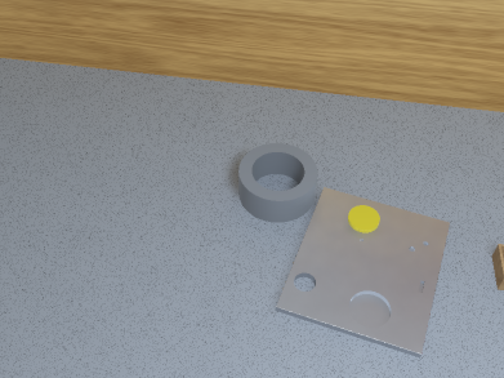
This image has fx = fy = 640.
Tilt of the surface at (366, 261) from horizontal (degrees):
0
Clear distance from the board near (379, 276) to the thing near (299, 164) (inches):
0.3
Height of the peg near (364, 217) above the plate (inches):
0.3
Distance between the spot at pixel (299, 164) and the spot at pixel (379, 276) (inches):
8.0
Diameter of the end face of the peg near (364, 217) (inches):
1.8
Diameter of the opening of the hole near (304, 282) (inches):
1.2
